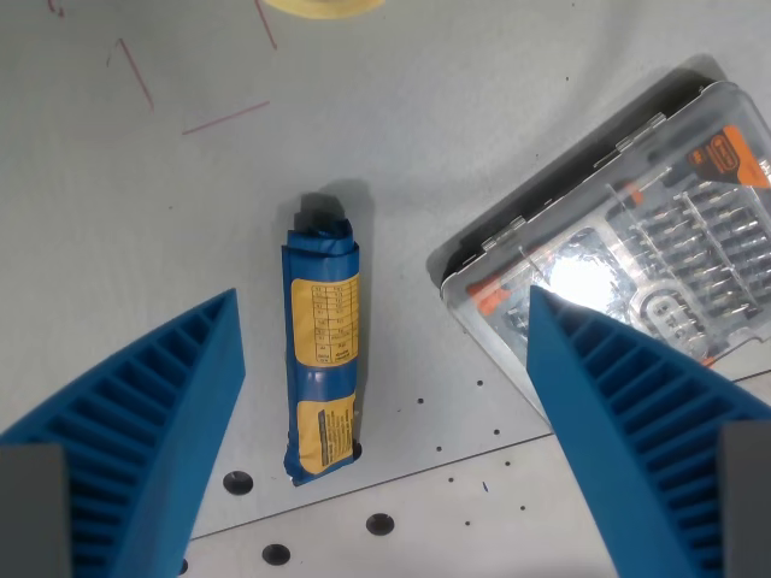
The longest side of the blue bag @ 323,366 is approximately fifteen centimetres.
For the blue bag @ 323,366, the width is four centimetres.
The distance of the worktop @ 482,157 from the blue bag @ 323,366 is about thirteen centimetres.
